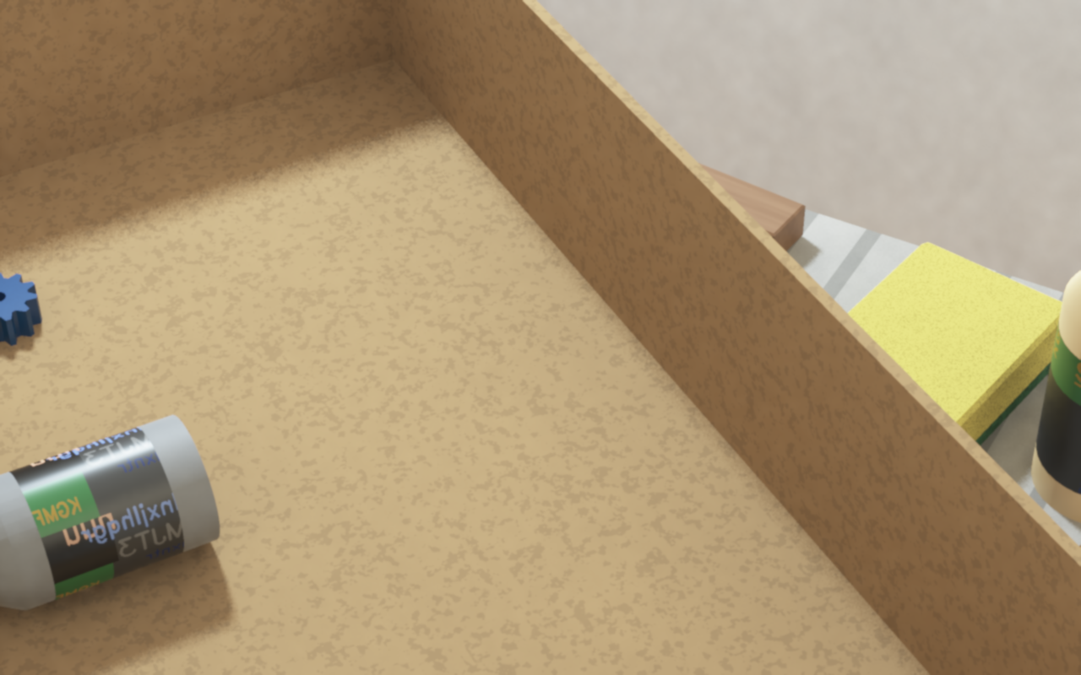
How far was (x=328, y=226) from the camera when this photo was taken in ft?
3.455

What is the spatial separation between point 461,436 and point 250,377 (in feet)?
0.329

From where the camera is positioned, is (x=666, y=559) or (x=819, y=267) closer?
(x=666, y=559)

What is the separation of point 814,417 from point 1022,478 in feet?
0.384

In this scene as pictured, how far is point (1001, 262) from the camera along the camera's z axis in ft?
4.642

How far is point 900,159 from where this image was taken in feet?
4.684

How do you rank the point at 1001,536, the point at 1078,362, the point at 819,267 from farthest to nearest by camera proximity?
the point at 819,267, the point at 1078,362, the point at 1001,536

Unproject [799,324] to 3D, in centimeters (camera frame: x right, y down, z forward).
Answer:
(9.8, -0.5, 84.7)

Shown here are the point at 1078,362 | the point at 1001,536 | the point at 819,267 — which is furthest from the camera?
the point at 819,267

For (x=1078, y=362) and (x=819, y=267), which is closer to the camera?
(x=1078, y=362)

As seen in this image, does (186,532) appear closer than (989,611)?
No

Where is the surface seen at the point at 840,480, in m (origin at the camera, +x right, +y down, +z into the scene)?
(0.115, 0.055, 0.858)

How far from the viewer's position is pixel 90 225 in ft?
3.462

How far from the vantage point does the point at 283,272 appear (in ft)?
3.371

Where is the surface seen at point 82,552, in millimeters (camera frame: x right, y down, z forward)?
(-173, 81, 848)

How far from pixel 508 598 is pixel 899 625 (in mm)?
150

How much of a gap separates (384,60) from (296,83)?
0.050 m

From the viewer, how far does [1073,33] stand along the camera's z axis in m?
1.285

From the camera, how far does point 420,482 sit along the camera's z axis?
3.030 feet

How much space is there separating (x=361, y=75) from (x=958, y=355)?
36.8 cm

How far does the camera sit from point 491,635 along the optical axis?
2.821 ft

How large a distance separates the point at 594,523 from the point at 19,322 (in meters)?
0.278

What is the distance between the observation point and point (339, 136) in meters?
1.108
